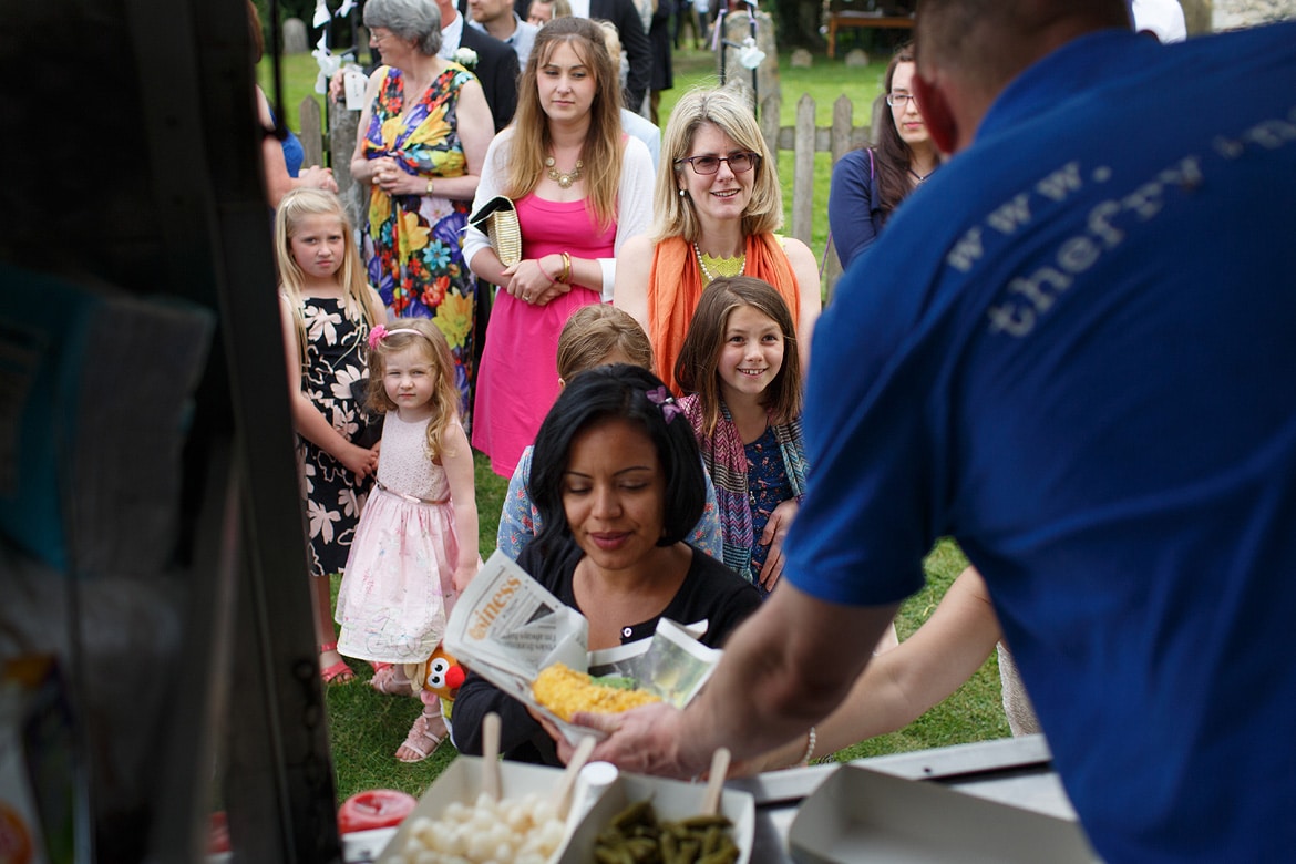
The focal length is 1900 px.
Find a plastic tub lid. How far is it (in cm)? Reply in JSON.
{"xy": [373, 810], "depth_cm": 244.7}
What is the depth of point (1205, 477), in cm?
201.8
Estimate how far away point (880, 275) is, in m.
2.078
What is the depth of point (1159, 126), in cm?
203.7
